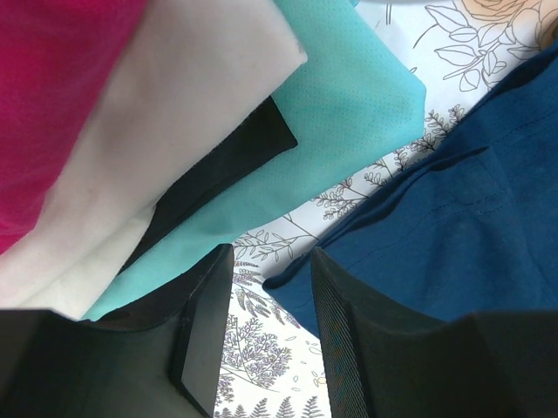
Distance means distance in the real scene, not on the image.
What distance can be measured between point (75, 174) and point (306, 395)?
0.22m

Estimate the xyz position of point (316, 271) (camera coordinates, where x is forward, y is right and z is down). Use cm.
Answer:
(12.0, 1.6, 2.1)

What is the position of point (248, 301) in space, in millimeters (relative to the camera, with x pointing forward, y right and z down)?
(209, -14, 55)

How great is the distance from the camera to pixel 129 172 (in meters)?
0.12

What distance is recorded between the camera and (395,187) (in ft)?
0.55

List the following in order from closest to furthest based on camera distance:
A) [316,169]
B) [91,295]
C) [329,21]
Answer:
[329,21], [316,169], [91,295]

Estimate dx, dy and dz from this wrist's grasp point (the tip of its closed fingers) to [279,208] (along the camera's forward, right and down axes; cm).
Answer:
(0.6, 0.5, -2.0)

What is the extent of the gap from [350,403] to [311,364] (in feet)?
0.57

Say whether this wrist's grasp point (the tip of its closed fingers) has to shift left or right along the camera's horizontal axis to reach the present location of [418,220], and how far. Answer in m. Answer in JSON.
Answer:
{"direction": "right", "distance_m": 0.074}

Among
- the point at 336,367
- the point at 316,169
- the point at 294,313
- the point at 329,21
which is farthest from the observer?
the point at 294,313

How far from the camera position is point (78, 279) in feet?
0.54

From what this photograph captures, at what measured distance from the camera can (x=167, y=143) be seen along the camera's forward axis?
0.381ft

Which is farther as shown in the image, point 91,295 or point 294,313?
point 294,313

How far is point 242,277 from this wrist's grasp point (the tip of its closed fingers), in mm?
56

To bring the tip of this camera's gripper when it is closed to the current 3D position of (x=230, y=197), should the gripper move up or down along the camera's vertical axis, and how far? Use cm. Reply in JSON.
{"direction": "up", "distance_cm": 2.5}

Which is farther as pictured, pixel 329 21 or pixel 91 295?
pixel 91 295

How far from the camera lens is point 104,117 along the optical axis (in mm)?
114

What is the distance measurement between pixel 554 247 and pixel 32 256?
0.26 metres

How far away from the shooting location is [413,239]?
174 millimetres

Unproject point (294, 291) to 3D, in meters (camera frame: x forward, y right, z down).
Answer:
(0.185, 0.012, 0.043)

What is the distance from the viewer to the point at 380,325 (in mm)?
65

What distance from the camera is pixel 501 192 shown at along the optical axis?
0.14 meters

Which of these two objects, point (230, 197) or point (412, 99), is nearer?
point (412, 99)

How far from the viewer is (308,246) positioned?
0.19 m

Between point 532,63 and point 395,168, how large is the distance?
2.68 inches

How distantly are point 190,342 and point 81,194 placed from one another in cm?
8.8

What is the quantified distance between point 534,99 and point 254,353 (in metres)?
0.21
